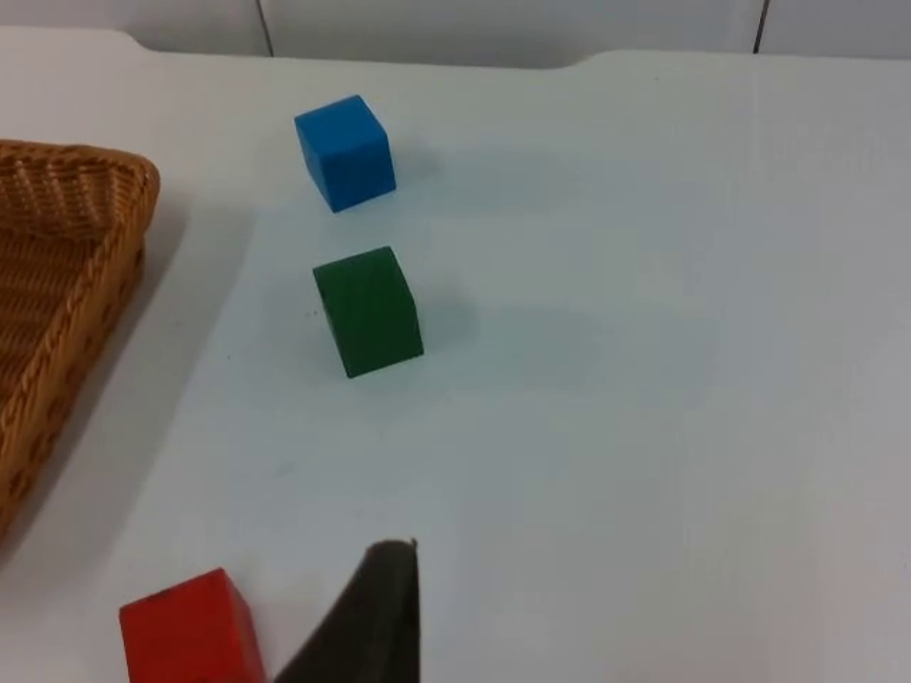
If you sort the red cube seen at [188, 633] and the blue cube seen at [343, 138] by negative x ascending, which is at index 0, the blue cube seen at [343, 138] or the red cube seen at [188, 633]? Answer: the blue cube
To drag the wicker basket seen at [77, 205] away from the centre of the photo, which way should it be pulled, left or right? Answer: left
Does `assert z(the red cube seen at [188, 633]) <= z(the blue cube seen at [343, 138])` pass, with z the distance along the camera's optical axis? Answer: yes
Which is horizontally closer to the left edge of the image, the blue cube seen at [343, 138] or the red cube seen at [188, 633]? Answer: the red cube
